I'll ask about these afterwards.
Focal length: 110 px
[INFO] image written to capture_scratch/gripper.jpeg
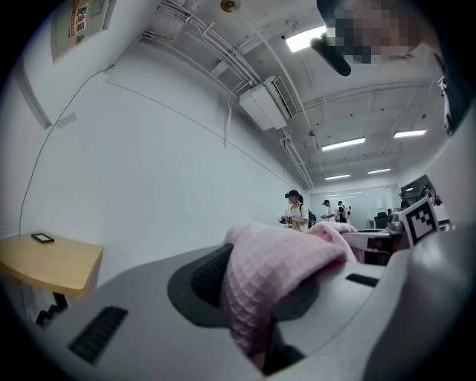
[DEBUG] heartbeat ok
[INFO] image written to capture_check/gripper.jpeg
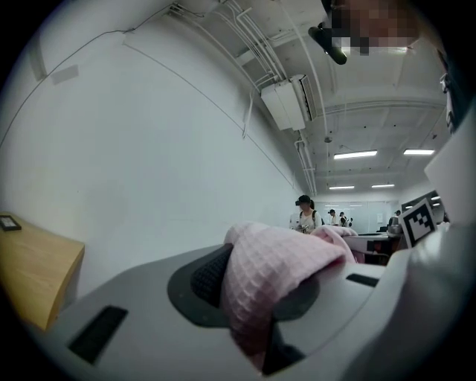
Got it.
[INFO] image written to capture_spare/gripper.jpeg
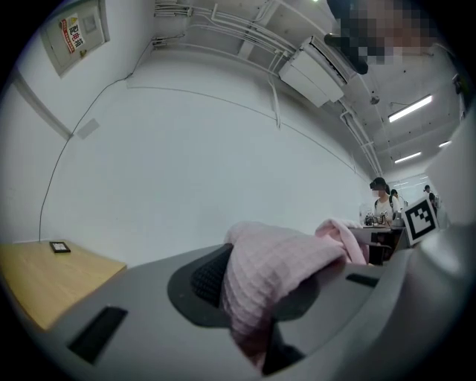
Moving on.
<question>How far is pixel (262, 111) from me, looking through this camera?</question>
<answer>Pixel (262, 111) sits about 0.96 m away.</answer>
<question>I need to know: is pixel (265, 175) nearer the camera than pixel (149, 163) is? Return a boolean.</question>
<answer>False</answer>
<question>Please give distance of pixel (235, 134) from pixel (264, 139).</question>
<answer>Best guess: 0.26 m.</answer>
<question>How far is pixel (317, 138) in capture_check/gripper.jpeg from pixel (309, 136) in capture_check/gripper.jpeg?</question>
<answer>Best guess: 0.24 m.</answer>
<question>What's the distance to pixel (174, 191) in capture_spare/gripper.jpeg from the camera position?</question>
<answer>0.62 m or so.</answer>
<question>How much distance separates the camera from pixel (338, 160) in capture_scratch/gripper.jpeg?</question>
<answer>3.46 m, roughly.</answer>
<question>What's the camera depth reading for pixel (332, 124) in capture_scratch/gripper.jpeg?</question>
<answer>I'd say 2.12 m.</answer>
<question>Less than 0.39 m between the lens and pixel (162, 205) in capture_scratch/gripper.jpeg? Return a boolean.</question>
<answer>False</answer>
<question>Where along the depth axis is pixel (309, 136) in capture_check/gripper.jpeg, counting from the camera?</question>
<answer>2.54 m or so.</answer>
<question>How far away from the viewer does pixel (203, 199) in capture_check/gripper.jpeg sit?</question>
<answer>It's 0.87 m away.</answer>
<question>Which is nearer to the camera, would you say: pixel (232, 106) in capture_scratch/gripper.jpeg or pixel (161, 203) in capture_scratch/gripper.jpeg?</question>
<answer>Pretty sure it's pixel (161, 203) in capture_scratch/gripper.jpeg.</answer>
